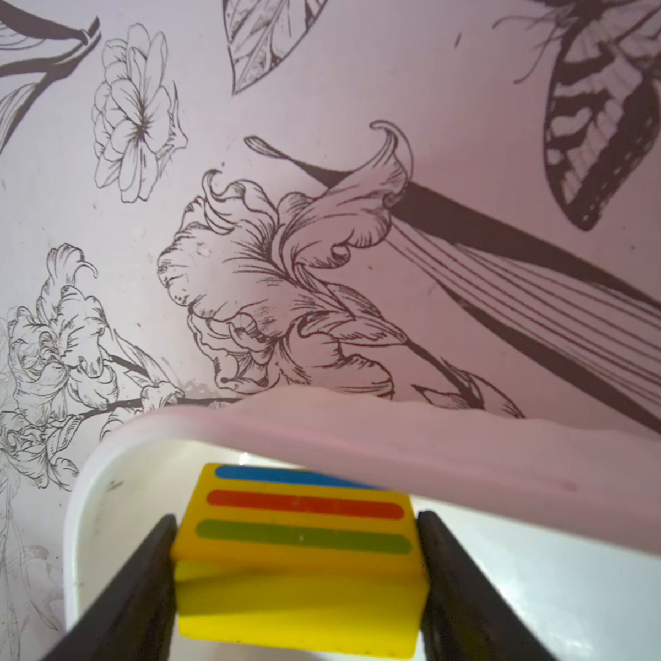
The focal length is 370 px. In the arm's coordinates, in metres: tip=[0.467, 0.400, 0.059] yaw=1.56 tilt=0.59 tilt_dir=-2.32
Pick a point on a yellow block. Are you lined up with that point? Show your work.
Yellow block: pixel (292, 606)
Going straight down, the gripper lands at: (298, 536)
Offset right in the image: about 0.006 m
Offset up in the image: about -0.006 m
Image right, in the arm's axes = (cos(yaw), sin(yaw)) = (cos(1.56), sin(1.56)) = (0.011, 1.000)
Image up, in the arm's axes = (-sin(yaw), cos(yaw)) = (-1.000, 0.011)
Move = offset right * image right + offset up * image up = 0.006 * (0.011, 1.000) + (-0.006) * (-1.000, 0.011) = (0.006, 0.006) m
Goal = tip + move = (0.467, 0.400) + (0.006, 0.006) = (0.473, 0.406) m
Distance to move = sqrt(0.006^2 + 0.006^2) = 0.008 m
Lined up (within 0.02 m)? 0.008 < 0.02, so yes
